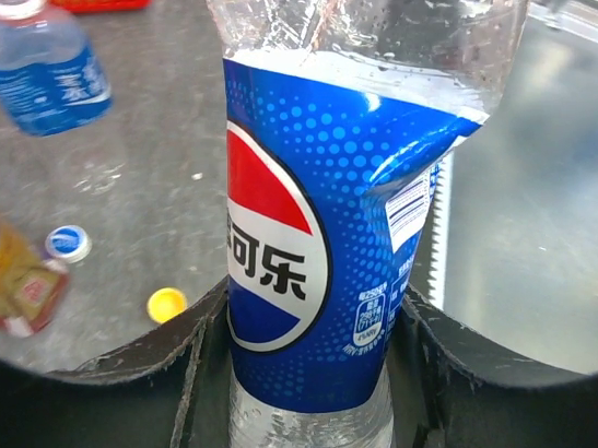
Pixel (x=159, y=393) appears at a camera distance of 2.5 in.
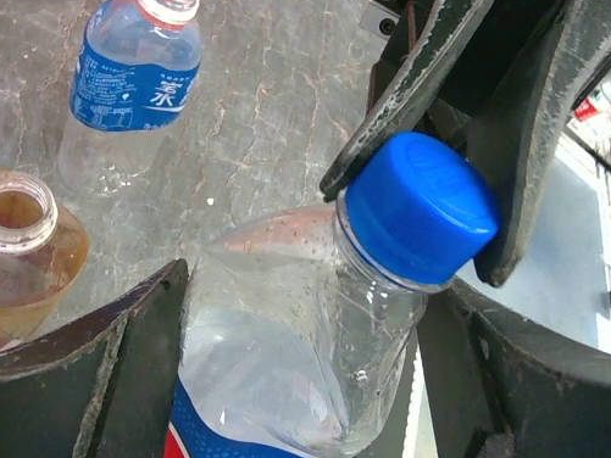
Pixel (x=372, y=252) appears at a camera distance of 3.8 in.
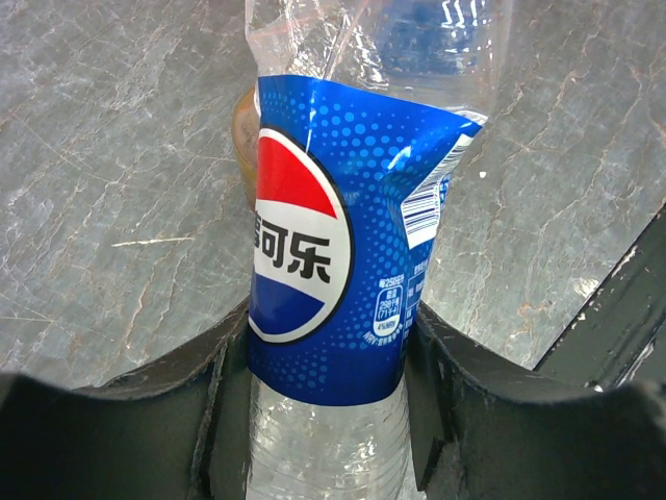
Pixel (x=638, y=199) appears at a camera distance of 15.8 in.
